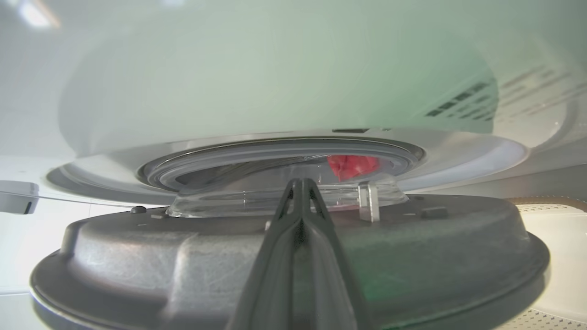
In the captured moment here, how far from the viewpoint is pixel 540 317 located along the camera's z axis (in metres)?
0.345

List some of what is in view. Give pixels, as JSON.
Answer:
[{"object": "door", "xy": [183, 266]}, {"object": "grey rubber seal", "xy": [275, 148]}]
